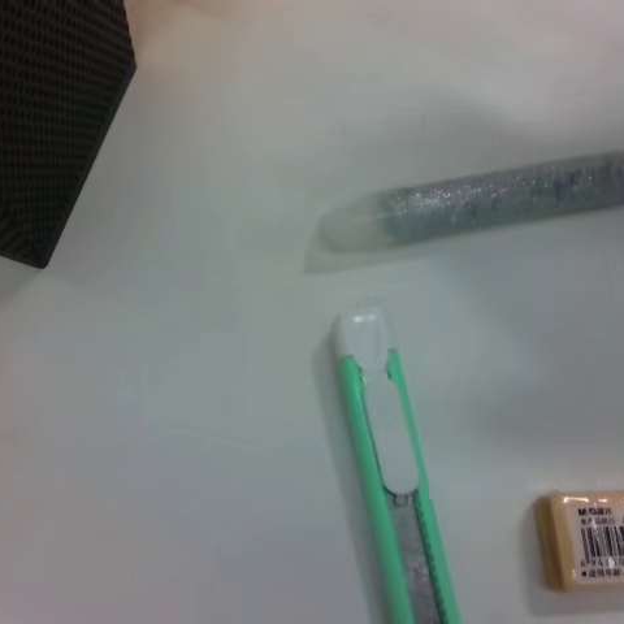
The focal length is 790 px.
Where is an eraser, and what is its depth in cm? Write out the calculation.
Pixel: (611, 534)
Edge pixels: (606, 491), (610, 586)
Span in pixels = sqrt((610 - 606)^2 + (586 - 491)^2) = 95 px
True span: about 2.2 cm
Depth = focal length * true span / span in pixels = 790 * 2.2 / 95 = 18.3 cm
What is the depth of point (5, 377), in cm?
20.8
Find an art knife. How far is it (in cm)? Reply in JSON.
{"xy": [393, 468], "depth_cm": 20.0}
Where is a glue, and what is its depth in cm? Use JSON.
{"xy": [510, 200], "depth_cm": 21.3}
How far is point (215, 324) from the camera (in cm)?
21.3
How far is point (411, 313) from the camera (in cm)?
21.5
